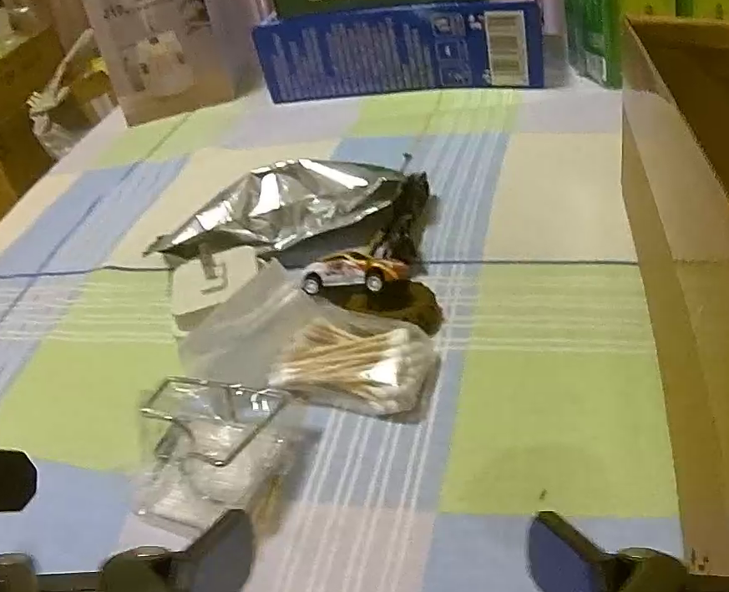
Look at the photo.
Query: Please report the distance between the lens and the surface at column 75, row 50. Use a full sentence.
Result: The camera is separated from the surface at column 75, row 50 by 118.6cm.
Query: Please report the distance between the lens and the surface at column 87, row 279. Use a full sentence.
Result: The camera is separated from the surface at column 87, row 279 by 45.4cm.
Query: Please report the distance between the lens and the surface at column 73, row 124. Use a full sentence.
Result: The camera is separated from the surface at column 73, row 124 by 118.9cm.
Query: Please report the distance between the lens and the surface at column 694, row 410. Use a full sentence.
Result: The camera is separated from the surface at column 694, row 410 by 20.7cm.
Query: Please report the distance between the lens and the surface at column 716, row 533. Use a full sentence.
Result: The camera is separated from the surface at column 716, row 533 by 16.4cm.
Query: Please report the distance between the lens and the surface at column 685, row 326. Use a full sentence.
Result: The camera is separated from the surface at column 685, row 326 by 22.1cm.
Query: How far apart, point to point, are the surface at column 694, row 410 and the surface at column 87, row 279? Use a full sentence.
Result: Between the surface at column 694, row 410 and the surface at column 87, row 279, the distance is 42.2cm.
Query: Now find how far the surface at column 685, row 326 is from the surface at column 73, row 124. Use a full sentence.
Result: The actual distance between the surface at column 73, row 124 and the surface at column 685, row 326 is close to 127.2cm.
